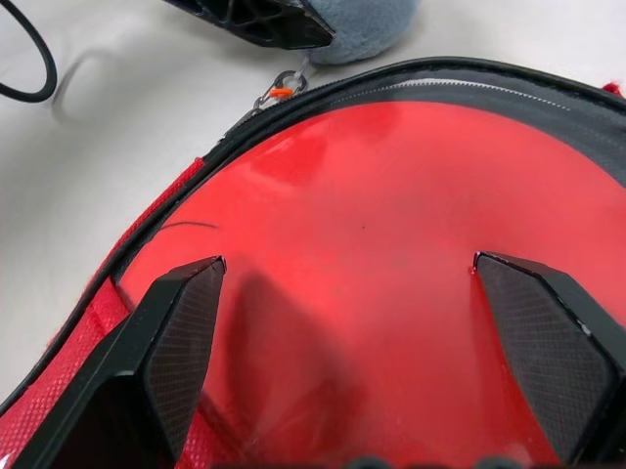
Work out how far the spot at (492, 354) is from the camera's viewpoint. 94 mm.
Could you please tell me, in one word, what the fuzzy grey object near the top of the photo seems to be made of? Fabric
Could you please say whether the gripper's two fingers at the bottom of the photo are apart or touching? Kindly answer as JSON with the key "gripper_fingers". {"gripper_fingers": "apart"}
How far from the camera would you say the spot at (373, 244) is? 114 mm.
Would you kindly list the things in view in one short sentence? A glossy red item with black trim and a zip, a fuzzy grey object, a small metal clasp, a black loop and the black gripper fingers are in view on a pale surface.
